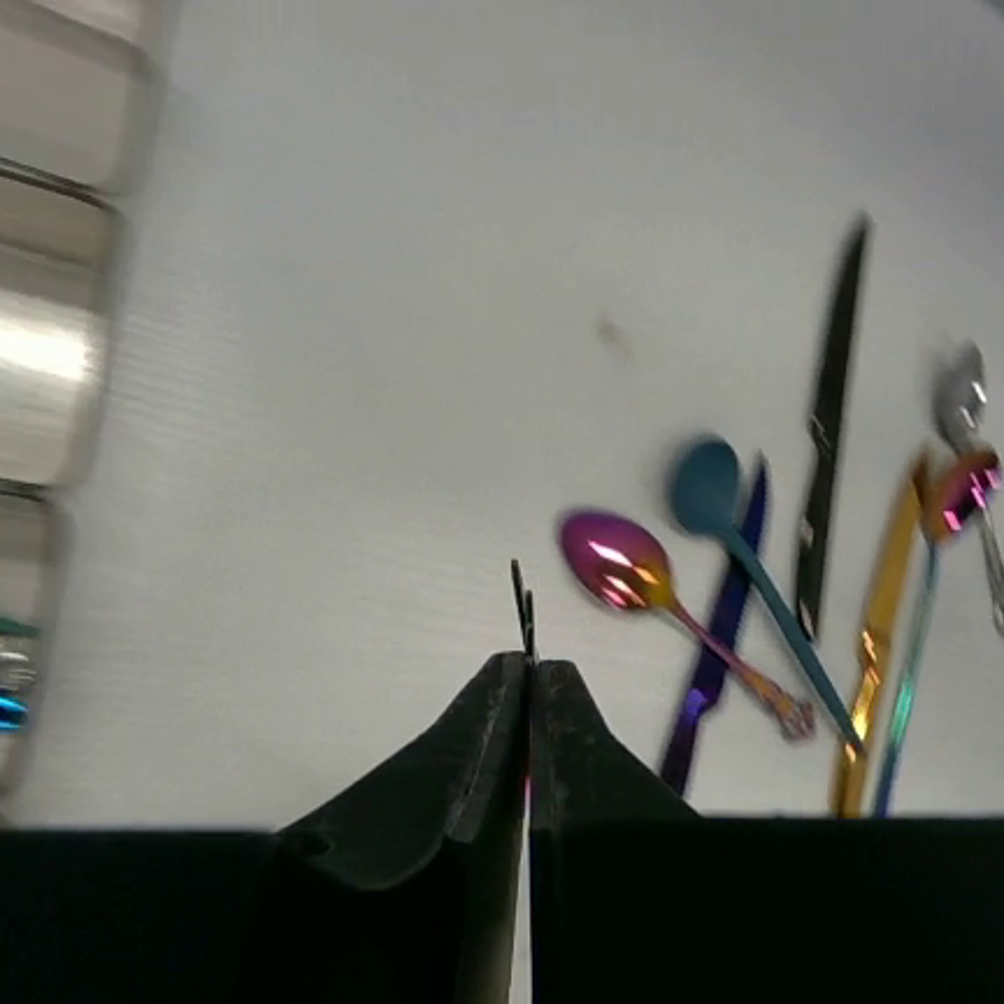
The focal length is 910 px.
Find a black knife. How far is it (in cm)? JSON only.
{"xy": [833, 384], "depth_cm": 43.1}
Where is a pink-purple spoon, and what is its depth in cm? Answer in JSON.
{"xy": [619, 563], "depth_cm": 36.2}
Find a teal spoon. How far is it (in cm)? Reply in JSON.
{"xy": [707, 475], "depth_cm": 37.8}
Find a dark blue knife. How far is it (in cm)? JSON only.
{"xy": [707, 679], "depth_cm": 39.4}
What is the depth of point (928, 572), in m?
0.465
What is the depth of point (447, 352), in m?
0.341
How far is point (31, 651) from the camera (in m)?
0.272
